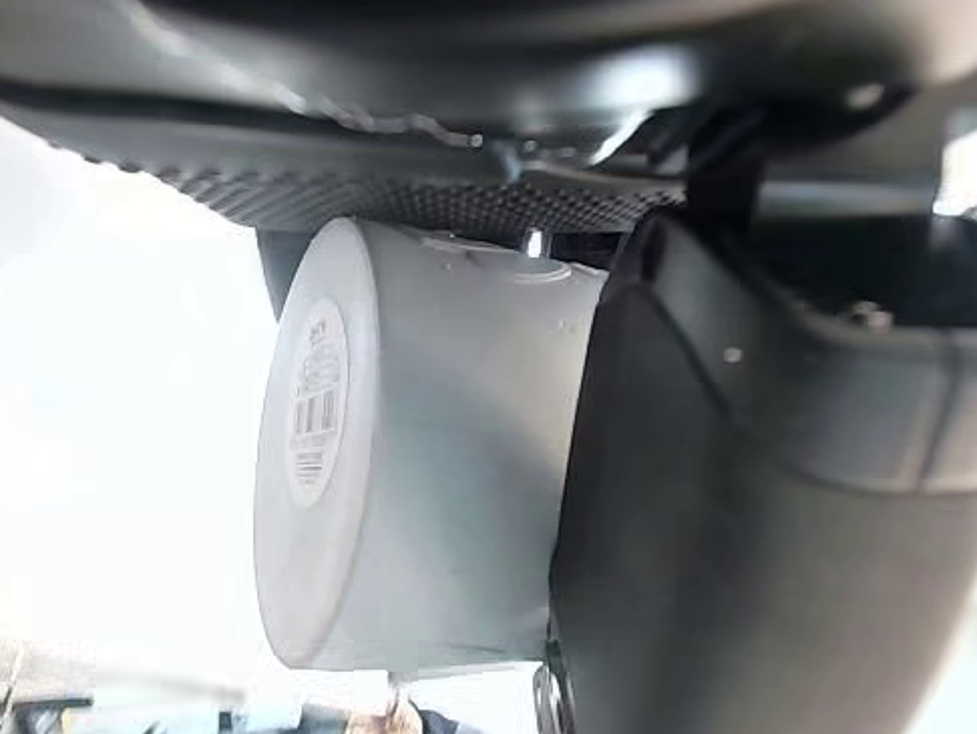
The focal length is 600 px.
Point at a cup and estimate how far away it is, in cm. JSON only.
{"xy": [419, 441], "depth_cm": 7.0}
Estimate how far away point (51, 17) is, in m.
0.045
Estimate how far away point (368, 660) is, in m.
0.073
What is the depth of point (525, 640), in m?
0.076
